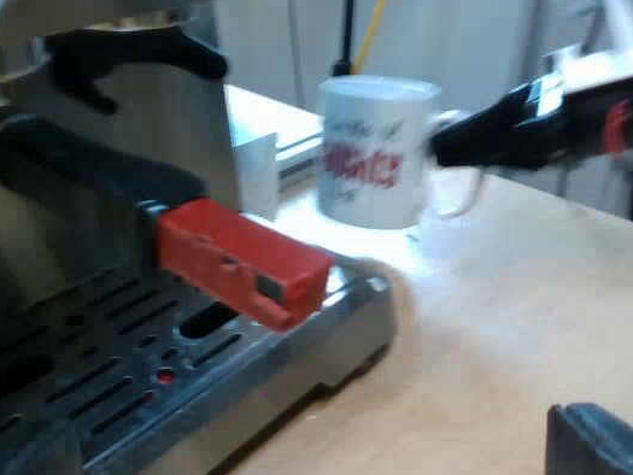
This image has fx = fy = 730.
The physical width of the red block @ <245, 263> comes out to 0.9 in.
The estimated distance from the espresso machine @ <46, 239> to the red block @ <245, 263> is 9.9 in.
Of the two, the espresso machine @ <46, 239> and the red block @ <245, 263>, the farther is the espresso machine.
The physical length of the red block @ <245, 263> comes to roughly 1.9 in.
